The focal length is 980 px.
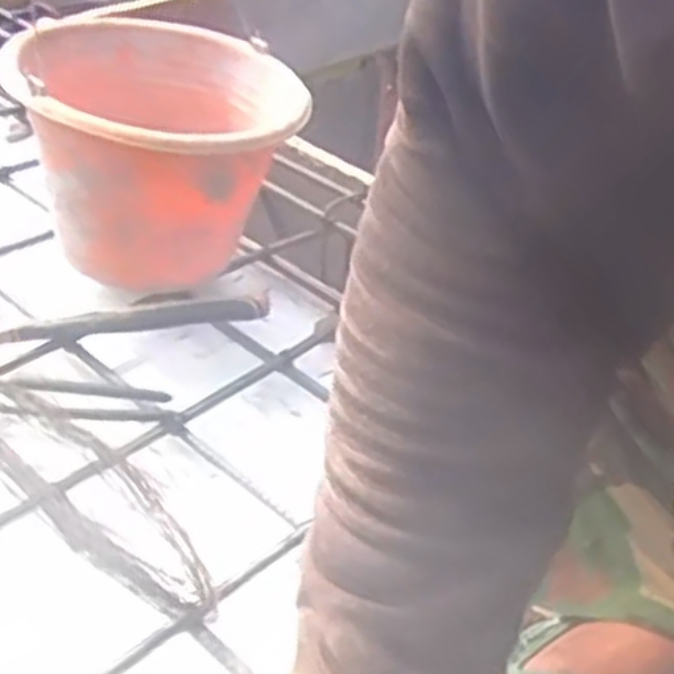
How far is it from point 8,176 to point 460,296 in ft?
2.653

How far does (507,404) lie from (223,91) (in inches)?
26.10

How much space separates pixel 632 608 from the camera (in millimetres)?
551

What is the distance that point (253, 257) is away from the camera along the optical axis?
0.947 metres

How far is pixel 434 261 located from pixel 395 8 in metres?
1.748

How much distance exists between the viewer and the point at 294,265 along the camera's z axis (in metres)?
0.988

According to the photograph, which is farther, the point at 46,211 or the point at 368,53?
the point at 368,53

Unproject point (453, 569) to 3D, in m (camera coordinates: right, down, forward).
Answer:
(0.041, 0.082, 0.346)

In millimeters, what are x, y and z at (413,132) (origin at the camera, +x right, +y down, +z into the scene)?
(25, -68, 324)

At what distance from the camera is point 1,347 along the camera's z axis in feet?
2.542

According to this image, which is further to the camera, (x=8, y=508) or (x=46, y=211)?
(x=46, y=211)

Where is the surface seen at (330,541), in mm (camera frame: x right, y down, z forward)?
(-2, 77, 368)

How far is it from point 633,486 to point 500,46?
30.9 centimetres

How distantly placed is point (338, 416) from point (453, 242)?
0.083 meters

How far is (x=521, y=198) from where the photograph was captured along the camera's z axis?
1.024ft

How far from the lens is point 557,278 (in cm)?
32.4

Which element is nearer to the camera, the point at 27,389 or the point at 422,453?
the point at 422,453

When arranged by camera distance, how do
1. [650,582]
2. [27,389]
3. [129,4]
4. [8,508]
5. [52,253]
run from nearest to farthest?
[650,582] → [8,508] → [27,389] → [52,253] → [129,4]

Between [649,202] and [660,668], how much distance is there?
0.307 metres

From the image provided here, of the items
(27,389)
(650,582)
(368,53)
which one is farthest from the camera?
(368,53)

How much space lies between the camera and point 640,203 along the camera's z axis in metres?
0.312

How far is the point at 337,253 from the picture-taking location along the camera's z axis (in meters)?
1.015

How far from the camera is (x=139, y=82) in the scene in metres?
0.897
